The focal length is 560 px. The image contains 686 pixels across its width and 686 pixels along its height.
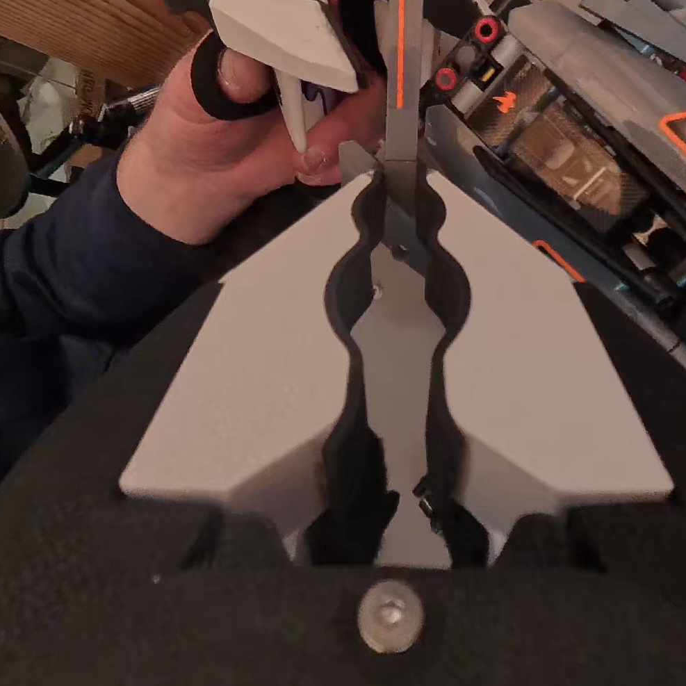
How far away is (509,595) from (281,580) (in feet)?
0.069

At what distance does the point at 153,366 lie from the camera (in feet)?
0.276

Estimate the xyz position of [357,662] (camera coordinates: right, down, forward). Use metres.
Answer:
(0.002, 0.025, 0.053)

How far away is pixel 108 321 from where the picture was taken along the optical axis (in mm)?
422

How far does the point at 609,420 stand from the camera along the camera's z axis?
0.237 ft

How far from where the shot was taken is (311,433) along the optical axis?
0.074m

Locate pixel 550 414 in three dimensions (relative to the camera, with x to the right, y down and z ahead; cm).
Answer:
(2.7, 0.8, 7.3)

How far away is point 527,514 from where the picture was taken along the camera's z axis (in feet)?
0.229

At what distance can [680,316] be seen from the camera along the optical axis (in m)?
0.123

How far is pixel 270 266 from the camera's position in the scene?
0.098 meters

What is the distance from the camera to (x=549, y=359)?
8.0 centimetres

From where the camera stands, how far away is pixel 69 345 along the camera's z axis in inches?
17.30

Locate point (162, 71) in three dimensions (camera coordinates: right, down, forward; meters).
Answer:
(-0.242, -0.368, 0.717)
